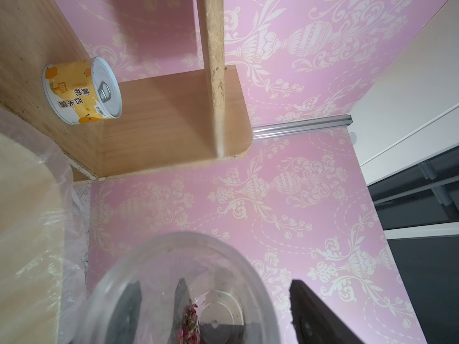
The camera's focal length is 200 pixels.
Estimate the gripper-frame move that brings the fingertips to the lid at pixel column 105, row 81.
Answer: Left: 5.9 inches, up: 2.8 inches, forward: 9.4 inches.
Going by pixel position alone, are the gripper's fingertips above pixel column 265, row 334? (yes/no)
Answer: Yes.
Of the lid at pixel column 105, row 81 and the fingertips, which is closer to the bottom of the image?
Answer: The fingertips.
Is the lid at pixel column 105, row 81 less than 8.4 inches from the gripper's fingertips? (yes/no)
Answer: No.
